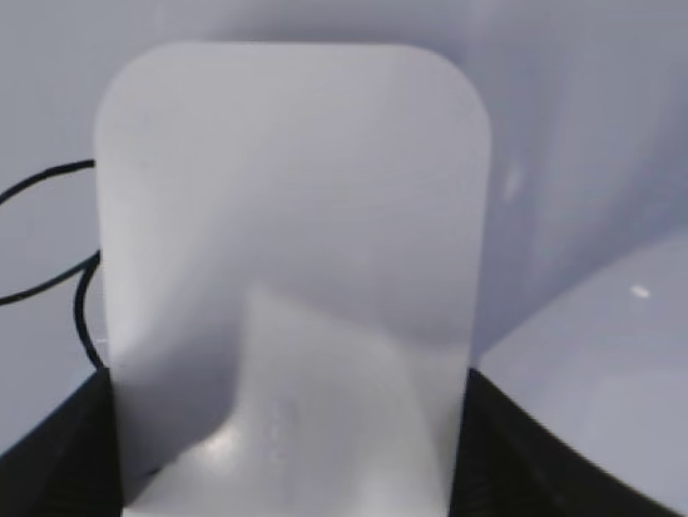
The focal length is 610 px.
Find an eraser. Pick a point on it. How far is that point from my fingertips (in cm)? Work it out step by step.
Where the fingertips would meet: pixel (283, 404), depth ≈ 12.1 cm
Eraser: pixel (287, 274), depth ≈ 9.9 cm
Forward = object depth - fingertip depth = 9.9 - 12.1 = -2.2 cm
Right of the fingertips ≈ 0.1 cm
Down from the fingertips ≈ -2.6 cm
Distance = √(forward² + right² + down²) = √((-2.2)² + 0.1² + (-2.6)²) = 3.4 cm
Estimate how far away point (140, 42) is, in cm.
11.8
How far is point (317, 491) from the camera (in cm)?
11.0
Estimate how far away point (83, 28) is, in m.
0.118
